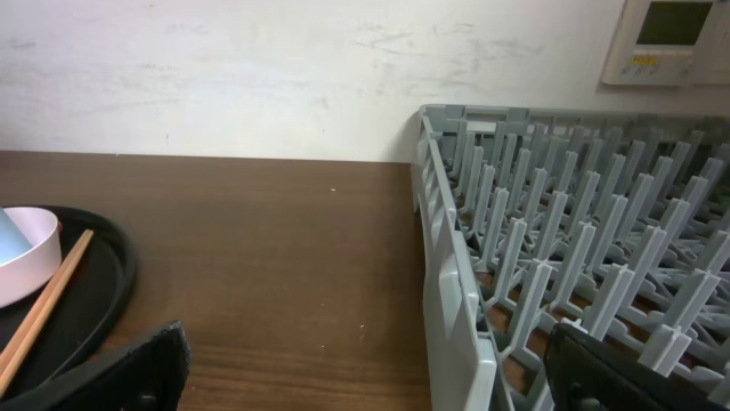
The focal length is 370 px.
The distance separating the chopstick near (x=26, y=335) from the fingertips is 32 cm.
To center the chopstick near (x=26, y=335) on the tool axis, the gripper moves 26 cm to the left and 14 cm down.
